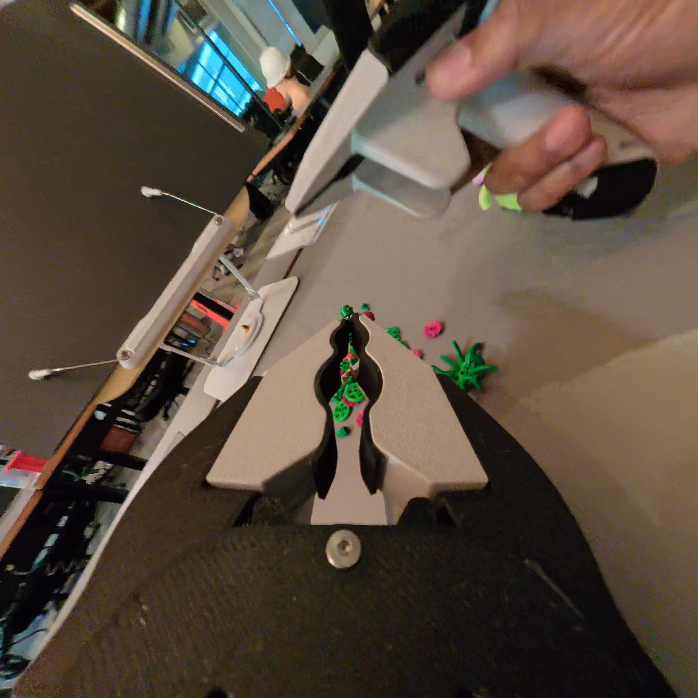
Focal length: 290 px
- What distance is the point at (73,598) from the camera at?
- About 46.1cm
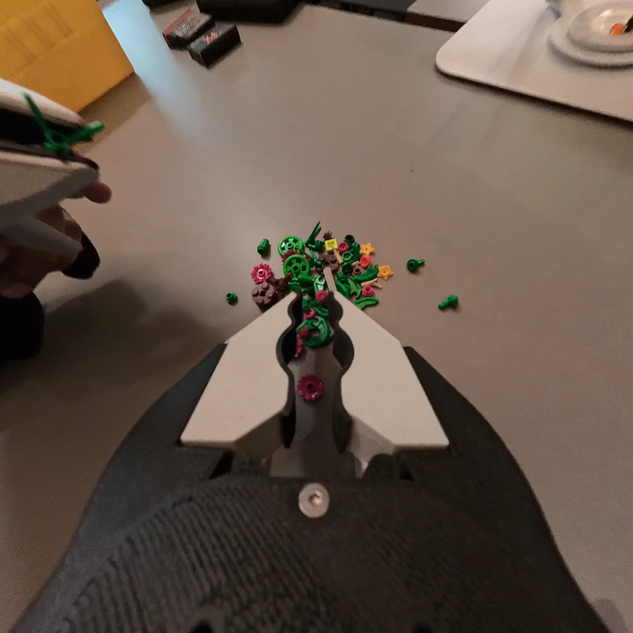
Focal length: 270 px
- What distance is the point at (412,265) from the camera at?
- About 17.2cm
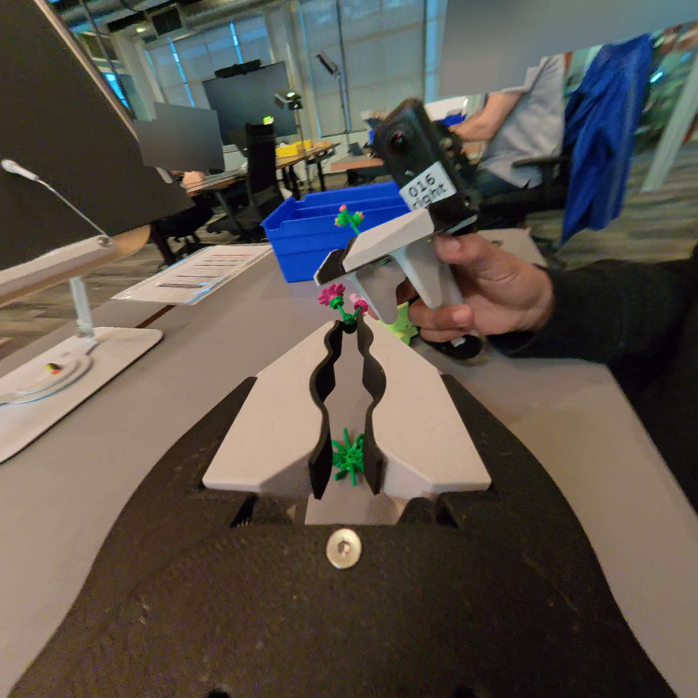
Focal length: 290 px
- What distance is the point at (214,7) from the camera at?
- About 460.2cm
